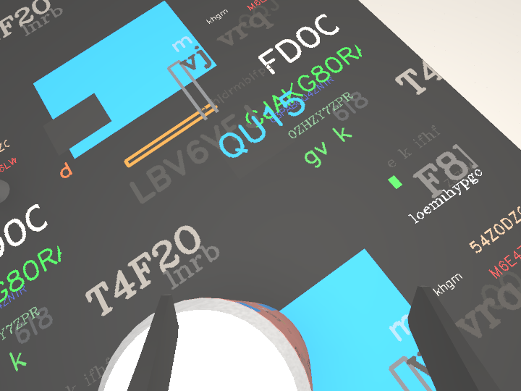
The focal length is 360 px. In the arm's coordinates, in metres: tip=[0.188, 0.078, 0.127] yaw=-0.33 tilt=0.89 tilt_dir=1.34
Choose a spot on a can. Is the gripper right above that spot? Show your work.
Can: pixel (222, 350)
Going straight down, the gripper lands at: (300, 307)
Gap right in the image ≈ -0.025 m
Gap up in the image ≈ -0.013 m
Image right, in the arm's axes = (cos(yaw), sin(yaw)) = (cos(-0.33), sin(-0.33)) = (0.946, -0.324)
Image up, in the arm's axes = (-sin(yaw), cos(yaw)) = (0.324, 0.946)
Move = gap right * image right + gap up * image up = -0.025 * (0.946, -0.324) + (-0.013) * (0.324, 0.946) = (-0.028, -0.004) m
Goal = tip + move = (0.188, 0.078) + (-0.028, -0.004) = (0.160, 0.074) m
Length of the move = sqrt((-0.028)^2 + (-0.004)^2) = 0.028 m
Lined up (within 0.02 m)? 0.028 >= 0.02, so no
